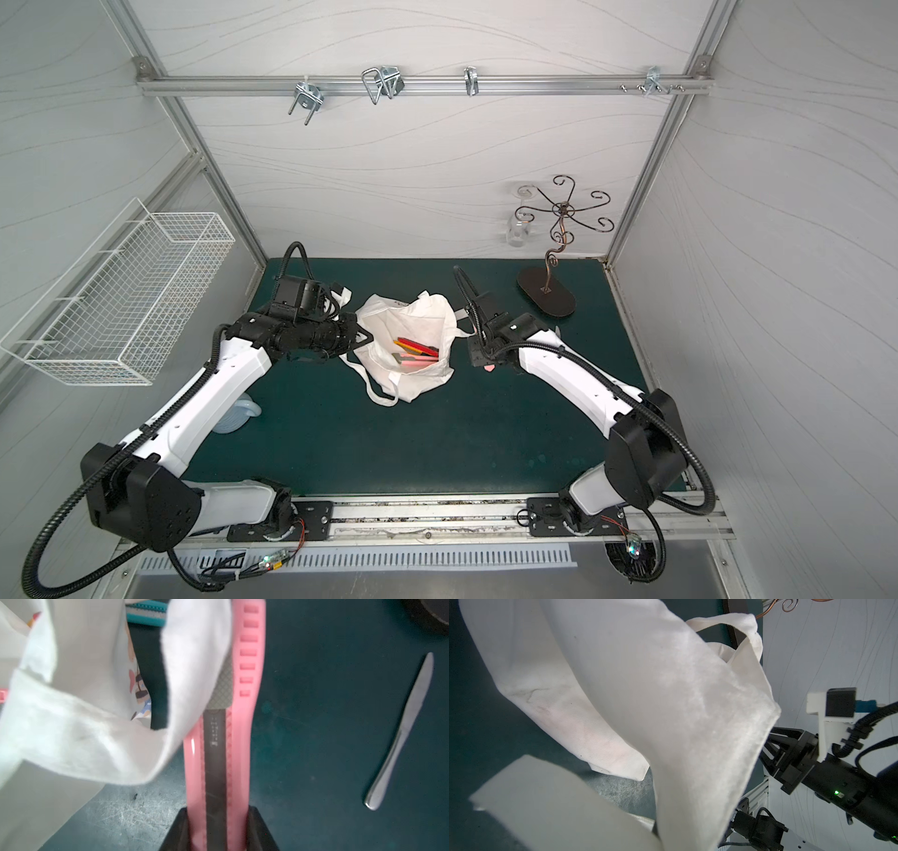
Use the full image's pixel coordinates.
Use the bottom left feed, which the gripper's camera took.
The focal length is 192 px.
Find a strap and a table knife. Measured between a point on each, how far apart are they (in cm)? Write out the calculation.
Strap: pixel (83, 733), depth ≈ 5.7 cm
Table knife: pixel (400, 733), depth ≈ 23.1 cm
Difference in the image plane ≈ 26.7 cm
Depth difference = 23.1 − 5.7 = 17.4 cm
Total distance = √(difference in the image plane² + depth difference²) = √(26.7² + 17.4²) = 31.9 cm
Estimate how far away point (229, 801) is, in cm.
8.0
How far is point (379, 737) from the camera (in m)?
0.231
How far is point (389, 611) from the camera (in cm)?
23.7
